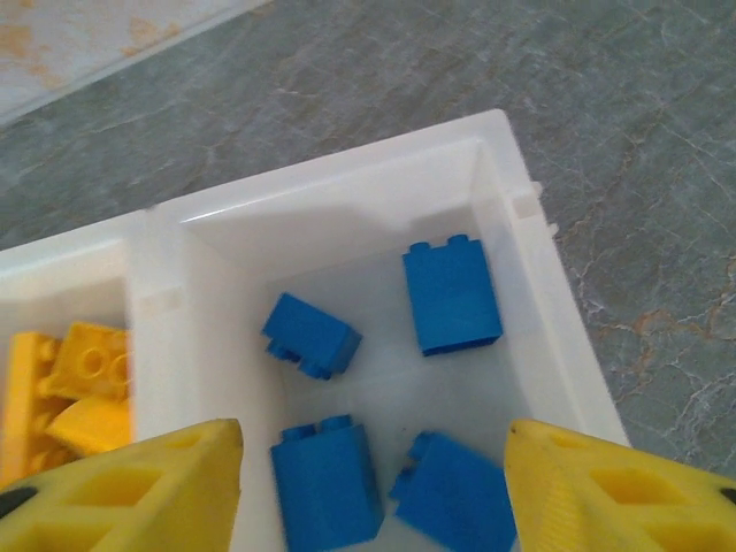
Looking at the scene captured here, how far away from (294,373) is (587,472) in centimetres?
15.2

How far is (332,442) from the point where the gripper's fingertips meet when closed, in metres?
0.077

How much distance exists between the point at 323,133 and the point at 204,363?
0.149 metres

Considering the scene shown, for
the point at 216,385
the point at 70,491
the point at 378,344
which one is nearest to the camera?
the point at 70,491

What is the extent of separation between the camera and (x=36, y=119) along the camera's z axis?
279 millimetres

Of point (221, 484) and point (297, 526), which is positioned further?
point (297, 526)

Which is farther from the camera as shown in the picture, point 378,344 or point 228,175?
point 228,175

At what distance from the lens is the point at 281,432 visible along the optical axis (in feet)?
0.608

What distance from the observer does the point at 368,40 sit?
256mm

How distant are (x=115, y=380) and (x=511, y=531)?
16.7cm

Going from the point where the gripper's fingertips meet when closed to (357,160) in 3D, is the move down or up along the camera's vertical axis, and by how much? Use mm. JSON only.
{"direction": "up", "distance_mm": 71}

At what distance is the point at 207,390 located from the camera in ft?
0.441

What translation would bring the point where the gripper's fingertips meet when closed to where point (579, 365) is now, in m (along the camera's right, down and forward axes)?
(0.054, -0.011, 0.024)

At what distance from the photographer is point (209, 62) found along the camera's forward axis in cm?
26.9

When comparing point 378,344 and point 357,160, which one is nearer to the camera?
point 357,160

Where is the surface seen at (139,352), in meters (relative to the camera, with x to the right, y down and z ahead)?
(-0.071, 0.024, 0.136)

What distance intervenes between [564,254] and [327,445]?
13.3cm

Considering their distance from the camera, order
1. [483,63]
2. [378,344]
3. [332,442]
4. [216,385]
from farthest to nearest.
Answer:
1. [483,63]
2. [378,344]
3. [332,442]
4. [216,385]

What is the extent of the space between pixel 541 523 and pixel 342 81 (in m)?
0.234

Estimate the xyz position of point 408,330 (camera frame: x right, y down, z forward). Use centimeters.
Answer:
(1.6, 2.6, 20.2)

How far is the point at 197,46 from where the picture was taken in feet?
0.901

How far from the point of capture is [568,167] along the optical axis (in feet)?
0.711

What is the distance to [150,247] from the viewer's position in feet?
0.477

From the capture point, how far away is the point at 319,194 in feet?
0.484

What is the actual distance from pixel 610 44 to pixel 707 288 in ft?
0.439

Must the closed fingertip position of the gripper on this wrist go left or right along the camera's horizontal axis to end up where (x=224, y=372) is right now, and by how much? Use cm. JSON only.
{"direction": "left", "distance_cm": 4.9}

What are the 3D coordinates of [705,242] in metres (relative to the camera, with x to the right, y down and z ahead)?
(0.148, -0.013, 0.197)
